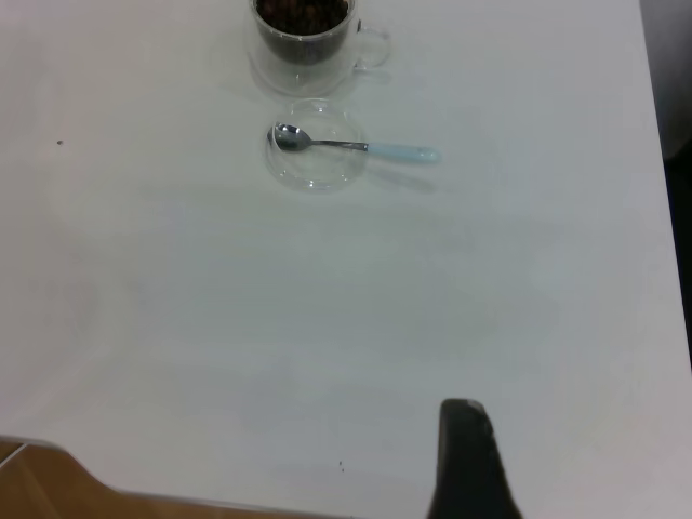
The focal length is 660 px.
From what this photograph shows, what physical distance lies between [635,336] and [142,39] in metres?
0.49

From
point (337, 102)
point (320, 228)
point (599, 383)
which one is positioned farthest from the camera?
point (337, 102)

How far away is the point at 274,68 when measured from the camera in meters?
0.57

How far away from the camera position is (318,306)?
499 millimetres

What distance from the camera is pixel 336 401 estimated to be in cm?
46.8

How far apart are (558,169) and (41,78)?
0.46 m

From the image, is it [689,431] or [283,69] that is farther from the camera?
[283,69]

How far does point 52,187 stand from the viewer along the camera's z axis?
1.743ft

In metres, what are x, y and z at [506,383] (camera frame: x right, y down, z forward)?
(0.121, 0.085, 0.480)

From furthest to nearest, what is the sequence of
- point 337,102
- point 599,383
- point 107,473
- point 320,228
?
point 337,102, point 320,228, point 599,383, point 107,473

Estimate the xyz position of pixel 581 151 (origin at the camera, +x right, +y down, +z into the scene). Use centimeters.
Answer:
(20.9, -9.9, 57.6)

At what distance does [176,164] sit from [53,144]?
0.10 metres

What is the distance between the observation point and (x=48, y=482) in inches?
54.46

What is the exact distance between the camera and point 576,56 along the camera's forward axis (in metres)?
0.62

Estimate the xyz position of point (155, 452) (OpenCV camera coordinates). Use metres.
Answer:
(-0.125, 0.126, 0.447)

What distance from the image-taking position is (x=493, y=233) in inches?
21.07

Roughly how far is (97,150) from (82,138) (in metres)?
0.02

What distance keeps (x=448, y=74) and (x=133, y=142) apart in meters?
0.29

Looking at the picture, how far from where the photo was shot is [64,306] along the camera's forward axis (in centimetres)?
48.8

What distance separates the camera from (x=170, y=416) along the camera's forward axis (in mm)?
457

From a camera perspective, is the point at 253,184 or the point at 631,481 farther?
the point at 253,184

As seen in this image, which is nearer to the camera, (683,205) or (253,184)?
(253,184)

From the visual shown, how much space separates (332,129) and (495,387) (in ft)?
0.84
